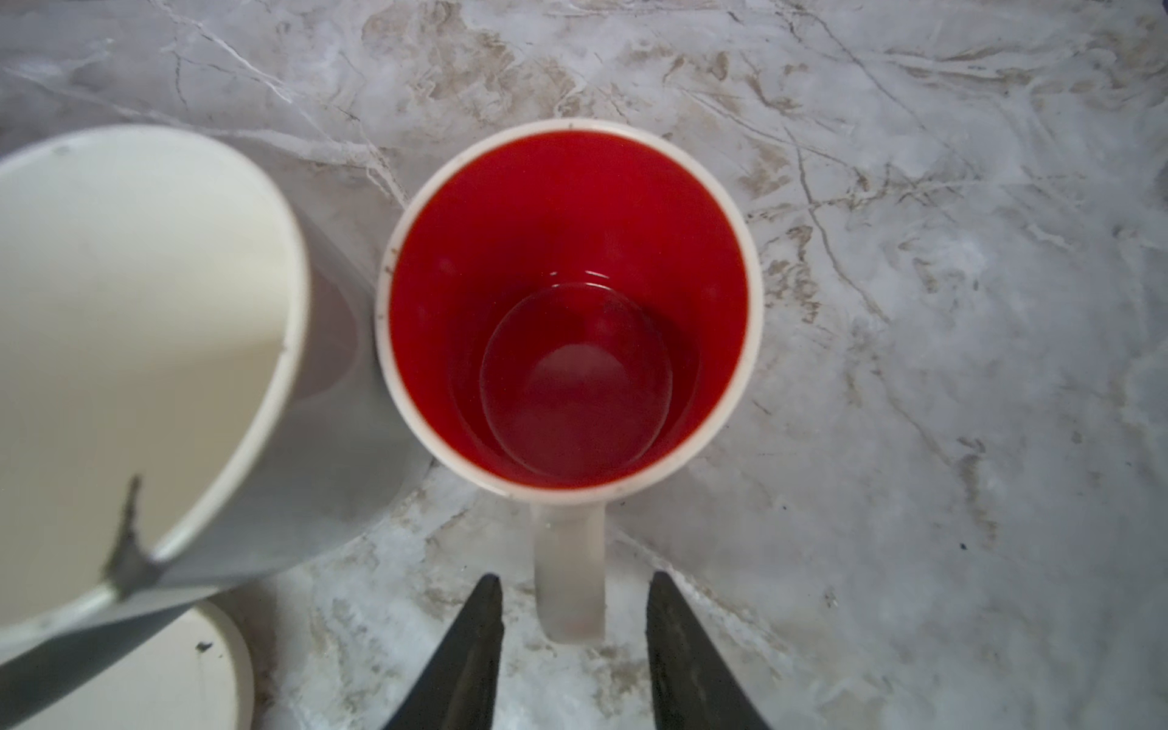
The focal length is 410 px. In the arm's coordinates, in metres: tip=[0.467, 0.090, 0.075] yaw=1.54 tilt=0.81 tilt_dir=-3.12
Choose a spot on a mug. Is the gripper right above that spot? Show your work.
Mug: pixel (143, 356)
Spot straight below the gripper: (570, 595)
Gap right in the image ≈ -0.102 m
Gap up in the image ≈ 0.050 m
Image right, in the arm's axes = (cos(yaw), sin(yaw)) = (cos(1.54), sin(1.54)) = (0.031, 1.000)
Image up, in the arm's axes = (-sin(yaw), cos(yaw)) = (-1.000, 0.031)
Move = gap right * image right + gap up * image up = -0.102 * (0.031, 1.000) + 0.050 * (-1.000, 0.031) = (-0.053, -0.100) m
Goal = tip + move = (0.467, 0.090) + (-0.053, -0.100) = (0.414, -0.010) m
Distance to move = sqrt((-0.053)^2 + (-0.100)^2) = 0.113 m
Lined up (within 0.02 m)? 0.113 >= 0.02, so no
